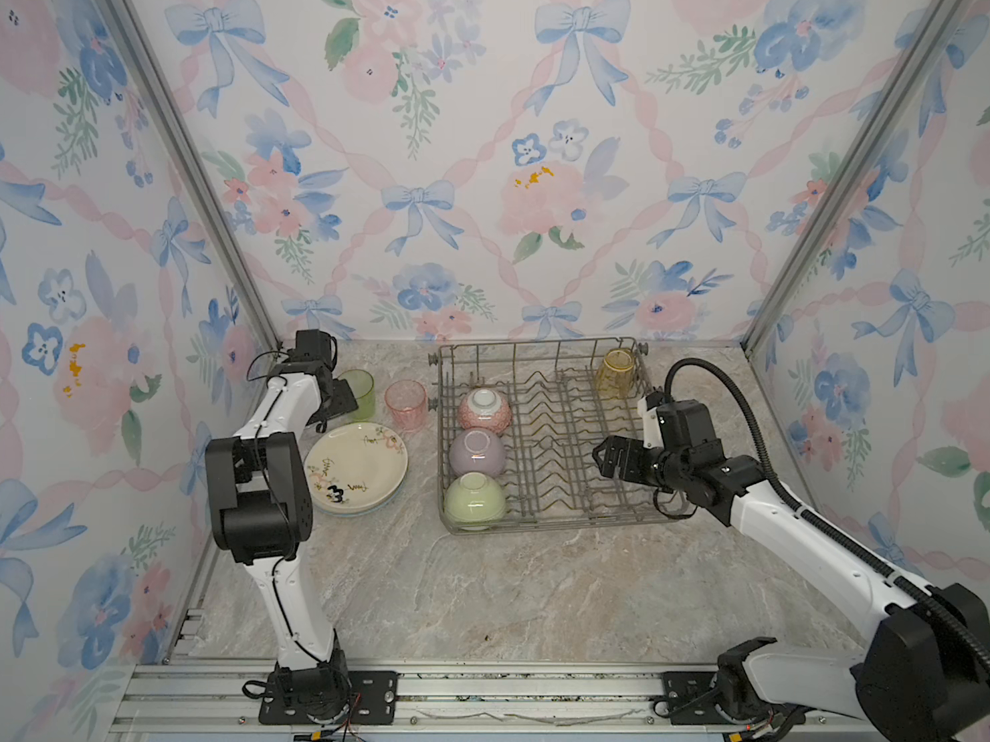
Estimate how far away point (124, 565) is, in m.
0.747
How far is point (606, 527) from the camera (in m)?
0.935
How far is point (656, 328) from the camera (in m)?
1.243
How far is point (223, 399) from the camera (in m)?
1.051
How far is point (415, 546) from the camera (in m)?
0.906
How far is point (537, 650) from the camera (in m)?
0.800
